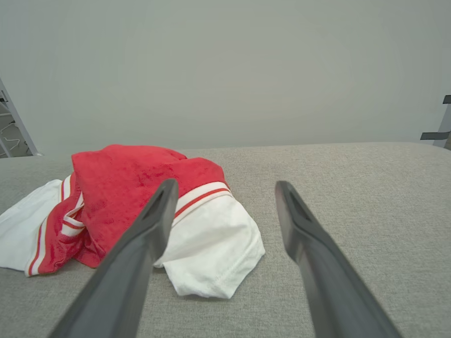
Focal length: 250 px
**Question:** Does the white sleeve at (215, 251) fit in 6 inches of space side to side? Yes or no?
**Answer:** yes

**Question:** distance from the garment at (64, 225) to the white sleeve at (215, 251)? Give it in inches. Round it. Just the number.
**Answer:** 6

